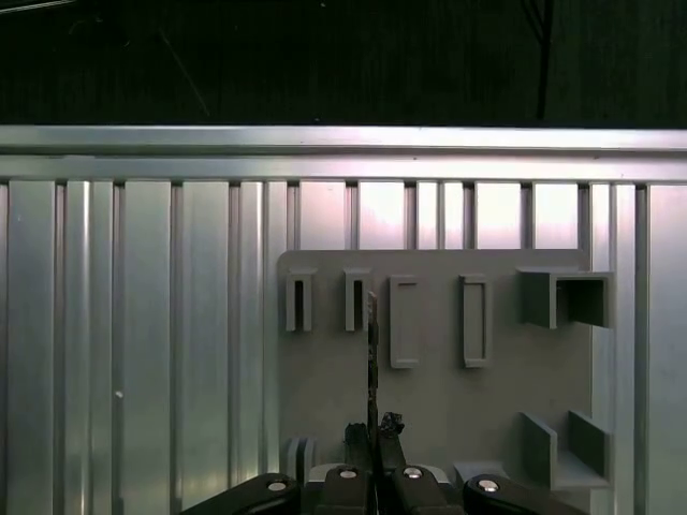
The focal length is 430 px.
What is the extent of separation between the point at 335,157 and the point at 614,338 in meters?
0.227

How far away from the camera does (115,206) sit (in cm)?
28.7

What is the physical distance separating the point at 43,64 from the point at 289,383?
1234 millimetres

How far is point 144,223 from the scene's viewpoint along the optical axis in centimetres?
28.4

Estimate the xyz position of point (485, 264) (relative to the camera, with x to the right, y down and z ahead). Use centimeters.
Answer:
(9.5, 0.1, 28.0)

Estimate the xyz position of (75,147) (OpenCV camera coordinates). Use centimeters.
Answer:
(-18.0, -7.8, 28.4)

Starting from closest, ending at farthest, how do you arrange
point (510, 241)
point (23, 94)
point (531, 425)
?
point (531, 425), point (510, 241), point (23, 94)

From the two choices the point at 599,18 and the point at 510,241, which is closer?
the point at 510,241

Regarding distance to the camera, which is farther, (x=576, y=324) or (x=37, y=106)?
(x=37, y=106)

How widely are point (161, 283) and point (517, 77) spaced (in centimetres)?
111.1

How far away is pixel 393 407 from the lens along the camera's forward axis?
0.279 m

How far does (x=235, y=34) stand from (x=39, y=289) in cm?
100.7

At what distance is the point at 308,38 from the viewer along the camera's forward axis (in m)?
1.087

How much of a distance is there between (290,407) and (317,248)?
10.6 centimetres

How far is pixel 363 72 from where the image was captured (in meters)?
1.087

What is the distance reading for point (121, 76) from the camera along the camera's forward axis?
3.555 feet

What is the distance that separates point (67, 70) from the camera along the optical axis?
1.082m

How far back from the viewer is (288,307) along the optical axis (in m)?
0.262

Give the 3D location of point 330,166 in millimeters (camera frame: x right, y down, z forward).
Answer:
(-8, -65, 286)

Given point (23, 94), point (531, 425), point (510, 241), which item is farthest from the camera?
point (23, 94)

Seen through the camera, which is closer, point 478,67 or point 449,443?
point 449,443

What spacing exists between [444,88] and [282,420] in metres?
1.027

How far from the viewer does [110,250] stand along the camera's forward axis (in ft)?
0.932
